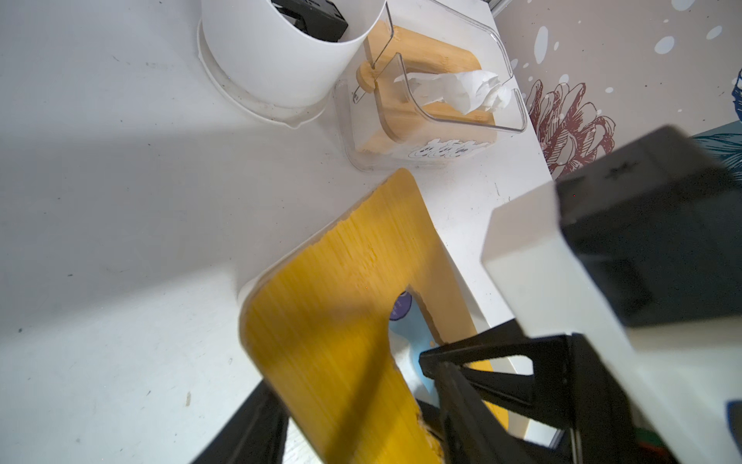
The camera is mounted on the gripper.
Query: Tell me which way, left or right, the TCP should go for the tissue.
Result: right
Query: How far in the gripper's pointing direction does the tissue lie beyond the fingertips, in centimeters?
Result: 15.7
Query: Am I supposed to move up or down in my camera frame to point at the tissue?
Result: up
